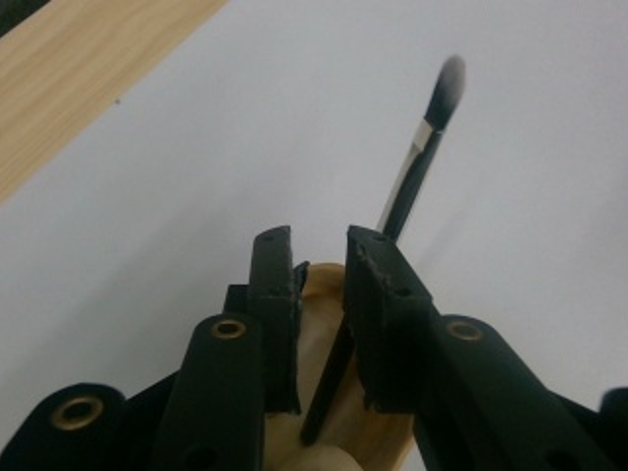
- distance camera the brush seen at <417, 165>
Use inches. Round it. Reply in plain English.
- Seen from the camera, the brush seen at <417, 165> lies at a depth of 10 inches.
- Is point <277, 101> nearer than 20 inches to the camera or not?
- yes
- Distance of the brush seen at <417, 165> relative to point <607, 167> (inches)? Round it. Reply in plain English.
- Point <607, 167> and the brush seen at <417, 165> sit about 5 inches from each other.
- Is point <577, 393> less than 4 inches away from where the picture was taken?
- no
- what is distance between point <277, 101> and point <534, 322>
Use inches. Round it. Reply in plain English.
- The direct distance between point <277, 101> and point <534, 322> works out to 7 inches.
